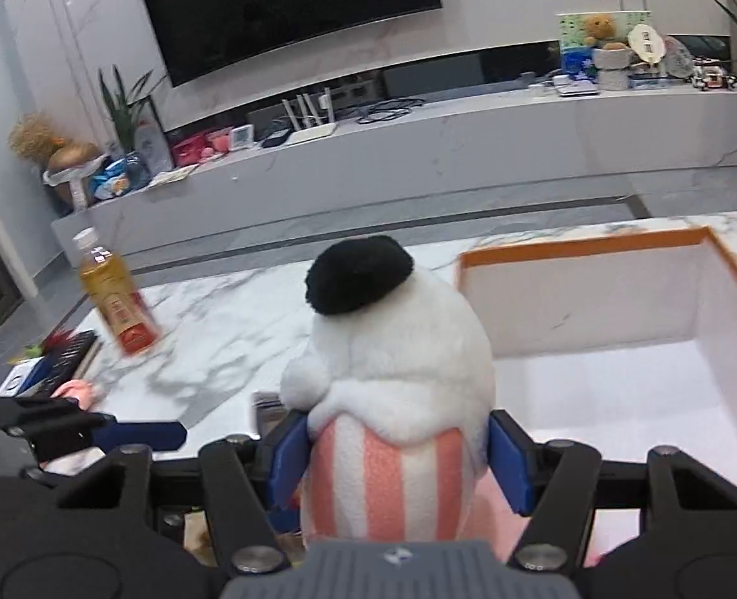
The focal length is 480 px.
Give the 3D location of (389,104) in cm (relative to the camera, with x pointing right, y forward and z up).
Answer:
(7.5, 181.7, 77.3)

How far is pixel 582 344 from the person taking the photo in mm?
398

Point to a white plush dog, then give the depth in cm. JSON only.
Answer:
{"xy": [397, 360], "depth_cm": 11.5}

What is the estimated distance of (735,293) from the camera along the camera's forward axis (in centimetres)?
27.1

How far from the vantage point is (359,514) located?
10.7 centimetres

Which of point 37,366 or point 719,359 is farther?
point 37,366

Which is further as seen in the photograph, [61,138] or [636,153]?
[61,138]

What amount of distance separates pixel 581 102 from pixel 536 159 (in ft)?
0.88

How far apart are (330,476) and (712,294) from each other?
353mm

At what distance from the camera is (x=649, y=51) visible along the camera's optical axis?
138.9 centimetres

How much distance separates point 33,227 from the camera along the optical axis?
7.381 ft

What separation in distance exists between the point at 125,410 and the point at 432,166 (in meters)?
1.43

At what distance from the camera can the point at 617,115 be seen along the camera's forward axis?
1.44 meters

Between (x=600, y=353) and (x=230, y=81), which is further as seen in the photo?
(x=230, y=81)

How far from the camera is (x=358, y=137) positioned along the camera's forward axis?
1692mm

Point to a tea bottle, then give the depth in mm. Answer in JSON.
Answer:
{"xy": [116, 302], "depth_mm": 576}

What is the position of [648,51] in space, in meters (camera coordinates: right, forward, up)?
(1.014, 1.390, 0.923)

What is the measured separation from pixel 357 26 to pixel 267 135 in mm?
602

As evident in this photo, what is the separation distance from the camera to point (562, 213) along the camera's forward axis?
1.43 meters
